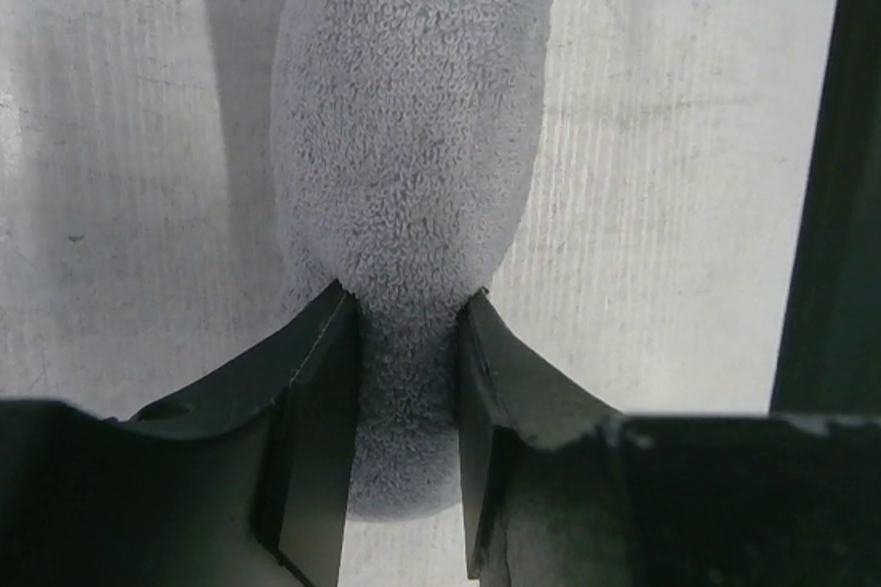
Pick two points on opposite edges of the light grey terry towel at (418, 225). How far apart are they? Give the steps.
Physical size: about 5.1 cm
Opposite edges: (277, 204), (511, 239)
Size in the image = sqrt((511 - 277)^2 + (239 - 204)^2) = 237 px
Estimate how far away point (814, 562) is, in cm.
2.8
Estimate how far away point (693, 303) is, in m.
0.244
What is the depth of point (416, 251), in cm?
12.4
